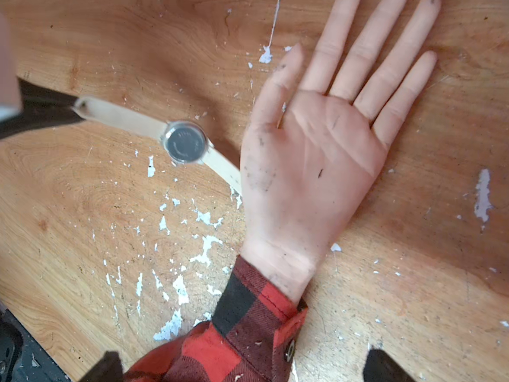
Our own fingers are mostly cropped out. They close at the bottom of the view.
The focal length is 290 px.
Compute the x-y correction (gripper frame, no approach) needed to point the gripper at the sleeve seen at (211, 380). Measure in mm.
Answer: Move 21 millimeters left and 83 millimeters down.
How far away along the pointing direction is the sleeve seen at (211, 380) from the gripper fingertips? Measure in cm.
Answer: Close to 5.1 centimeters.
